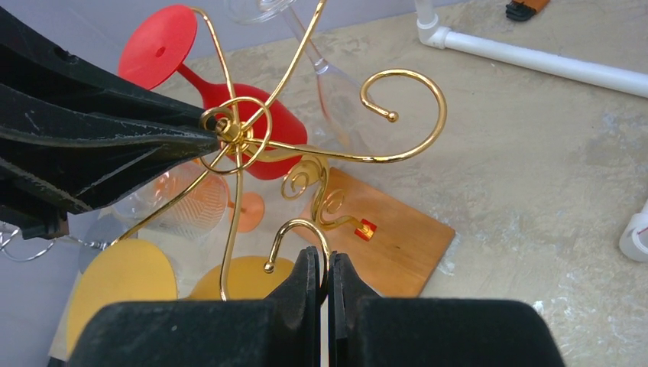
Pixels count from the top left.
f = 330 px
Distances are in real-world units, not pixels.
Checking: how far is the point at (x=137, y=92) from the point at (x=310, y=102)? 472 millimeters
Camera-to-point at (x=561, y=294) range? 381 millimeters
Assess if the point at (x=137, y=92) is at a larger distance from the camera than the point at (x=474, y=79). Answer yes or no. No
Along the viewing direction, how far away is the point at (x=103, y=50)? 791 millimeters
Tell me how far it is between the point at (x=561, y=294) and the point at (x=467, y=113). 272 millimeters
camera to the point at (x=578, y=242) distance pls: 391 millimeters
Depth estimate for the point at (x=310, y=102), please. 626 millimeters
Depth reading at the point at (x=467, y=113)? 500 millimeters
